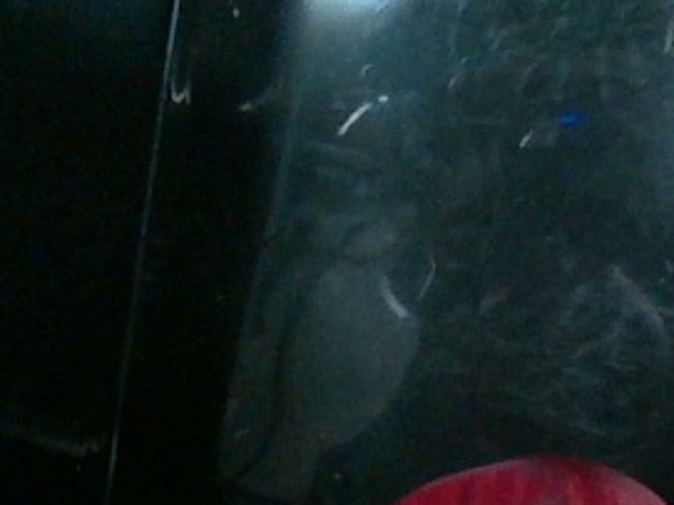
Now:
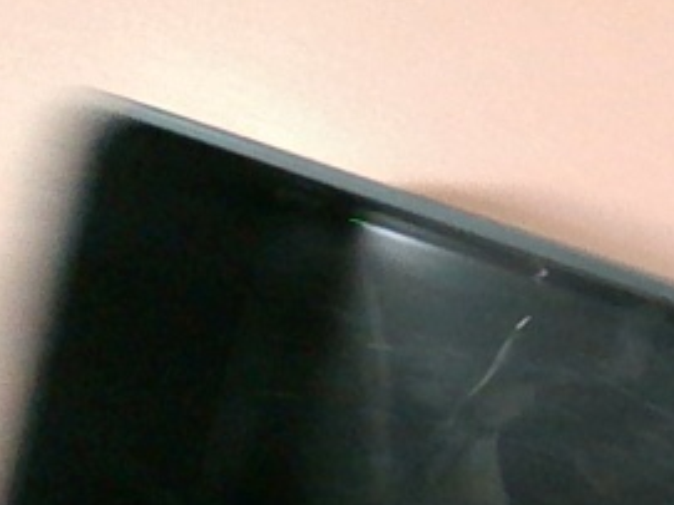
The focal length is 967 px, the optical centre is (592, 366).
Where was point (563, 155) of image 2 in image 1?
out of view
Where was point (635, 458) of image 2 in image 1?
out of view
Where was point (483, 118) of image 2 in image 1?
out of view
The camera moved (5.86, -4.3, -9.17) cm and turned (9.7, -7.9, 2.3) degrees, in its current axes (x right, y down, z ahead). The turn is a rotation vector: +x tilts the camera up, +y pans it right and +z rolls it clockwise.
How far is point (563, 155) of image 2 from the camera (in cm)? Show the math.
Match in image 1: out of view, so can't triangulate
Depth by eye ≈ 29.4 cm
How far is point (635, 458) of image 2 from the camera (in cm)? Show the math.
Match in image 1: out of view, so can't triangulate
Depth by eye ≈ 30.1 cm
